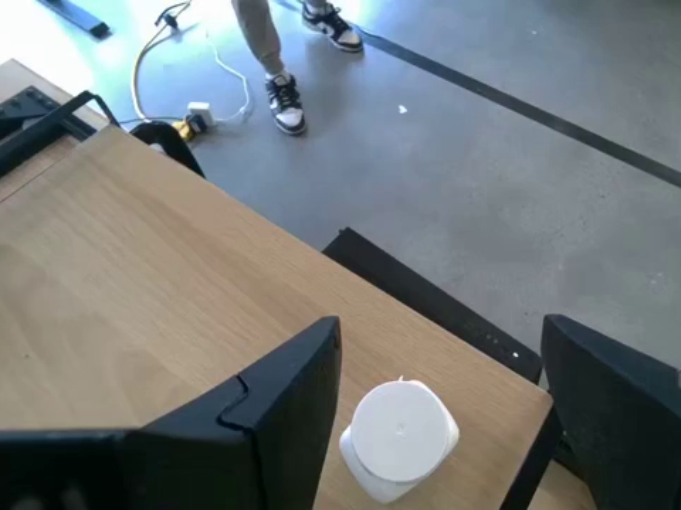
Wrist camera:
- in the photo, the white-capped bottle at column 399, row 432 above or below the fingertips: Below.
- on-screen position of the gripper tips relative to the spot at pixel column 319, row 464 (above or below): Above.
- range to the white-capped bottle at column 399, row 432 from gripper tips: 9.0 centimetres.
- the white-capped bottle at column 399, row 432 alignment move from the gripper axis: 1.3 centimetres left, 7.4 centimetres down.
